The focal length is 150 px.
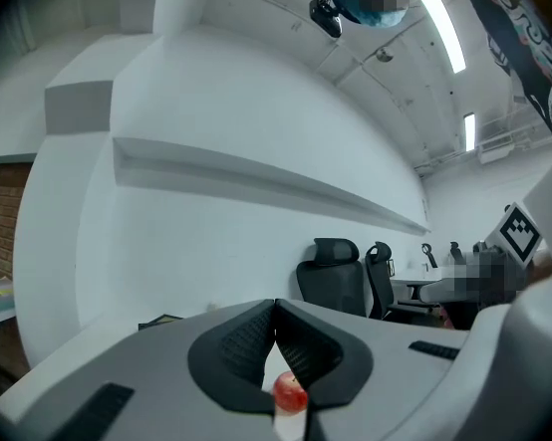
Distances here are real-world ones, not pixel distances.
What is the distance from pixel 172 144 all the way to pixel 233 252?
564mm

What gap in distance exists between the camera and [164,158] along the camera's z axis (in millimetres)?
604

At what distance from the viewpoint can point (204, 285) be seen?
0.617 metres

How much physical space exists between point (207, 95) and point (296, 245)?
3.264ft

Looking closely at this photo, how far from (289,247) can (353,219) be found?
728mm

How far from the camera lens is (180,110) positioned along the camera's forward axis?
0.551 meters

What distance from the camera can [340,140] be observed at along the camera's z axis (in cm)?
112.8

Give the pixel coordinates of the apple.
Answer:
[290, 393]

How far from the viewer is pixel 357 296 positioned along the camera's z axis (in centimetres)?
86.1

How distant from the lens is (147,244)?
53.3cm

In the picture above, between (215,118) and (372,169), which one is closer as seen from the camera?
(215,118)

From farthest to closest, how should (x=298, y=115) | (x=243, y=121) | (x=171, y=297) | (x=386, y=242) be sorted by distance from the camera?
1. (x=386, y=242)
2. (x=298, y=115)
3. (x=243, y=121)
4. (x=171, y=297)

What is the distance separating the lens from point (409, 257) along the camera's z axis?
6.308 ft

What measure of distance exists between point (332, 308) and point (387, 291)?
673 millimetres

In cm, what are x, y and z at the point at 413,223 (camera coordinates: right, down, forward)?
(220.1, 2.7, 194.0)

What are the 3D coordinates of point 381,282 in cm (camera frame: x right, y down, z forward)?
(84.7, 48.9, 101.3)

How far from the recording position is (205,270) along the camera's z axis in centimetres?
63.4

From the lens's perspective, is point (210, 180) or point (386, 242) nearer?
point (210, 180)
